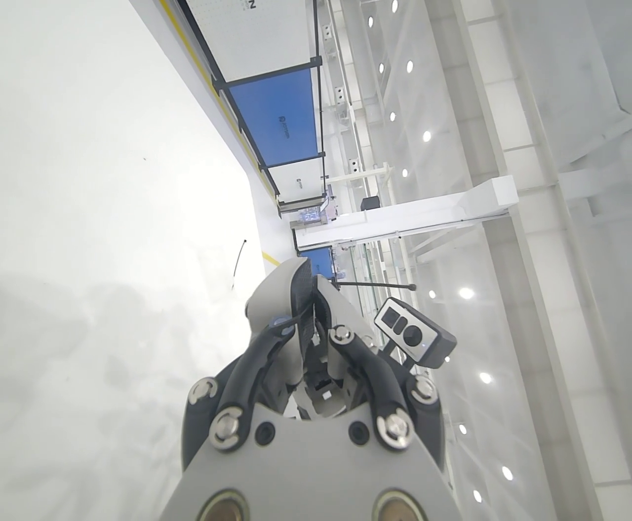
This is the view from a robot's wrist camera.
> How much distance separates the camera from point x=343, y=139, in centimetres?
413.5 centimetres
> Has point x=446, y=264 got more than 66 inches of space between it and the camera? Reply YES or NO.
YES
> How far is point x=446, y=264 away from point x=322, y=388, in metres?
4.216 metres
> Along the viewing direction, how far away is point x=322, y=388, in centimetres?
18.7 centimetres
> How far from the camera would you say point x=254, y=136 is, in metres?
1.881 metres
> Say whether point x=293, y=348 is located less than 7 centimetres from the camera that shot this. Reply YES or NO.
NO
